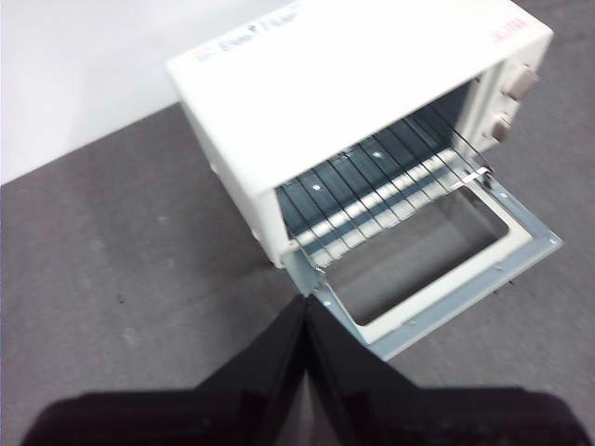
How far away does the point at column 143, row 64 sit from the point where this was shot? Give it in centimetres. 65.3 cm
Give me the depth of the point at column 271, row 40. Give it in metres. 0.470 m
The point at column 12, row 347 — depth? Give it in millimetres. 546 mm
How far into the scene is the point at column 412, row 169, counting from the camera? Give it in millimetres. 552 mm
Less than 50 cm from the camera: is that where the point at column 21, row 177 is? No
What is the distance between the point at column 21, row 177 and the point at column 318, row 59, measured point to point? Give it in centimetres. 53.6 cm
